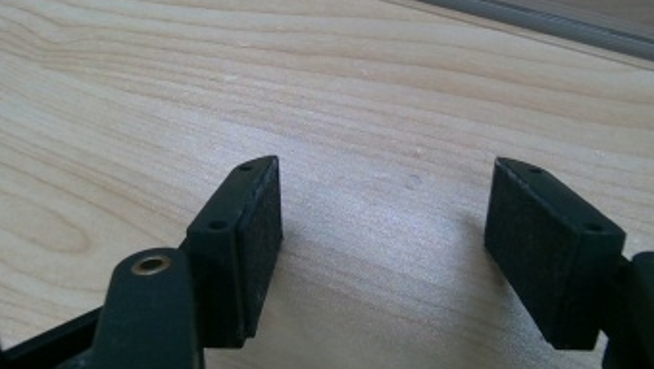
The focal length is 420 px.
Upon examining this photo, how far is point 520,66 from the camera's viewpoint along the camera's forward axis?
131mm

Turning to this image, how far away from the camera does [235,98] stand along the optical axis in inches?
5.12

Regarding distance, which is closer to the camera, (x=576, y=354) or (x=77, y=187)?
(x=576, y=354)

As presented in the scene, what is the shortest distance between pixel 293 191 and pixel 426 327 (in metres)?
0.05

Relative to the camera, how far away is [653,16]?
138 mm

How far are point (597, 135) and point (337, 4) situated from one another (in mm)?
96

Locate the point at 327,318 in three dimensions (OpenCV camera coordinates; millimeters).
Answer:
(0, 31, 98)

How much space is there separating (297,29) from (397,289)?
94 mm

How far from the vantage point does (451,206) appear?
0.359ft

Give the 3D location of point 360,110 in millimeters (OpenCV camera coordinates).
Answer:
(10, -22, 126)

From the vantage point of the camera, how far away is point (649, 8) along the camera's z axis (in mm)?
140

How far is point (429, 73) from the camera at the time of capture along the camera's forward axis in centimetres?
13.1

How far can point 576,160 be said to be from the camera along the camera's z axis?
0.11 metres

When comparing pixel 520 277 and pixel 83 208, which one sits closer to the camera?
pixel 520 277

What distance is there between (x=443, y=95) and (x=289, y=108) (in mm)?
48

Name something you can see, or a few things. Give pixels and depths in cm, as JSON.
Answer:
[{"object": "bare wooden table", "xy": [406, 89], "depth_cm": 12.9}]

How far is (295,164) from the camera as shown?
0.12 meters

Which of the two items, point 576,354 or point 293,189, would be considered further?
point 293,189
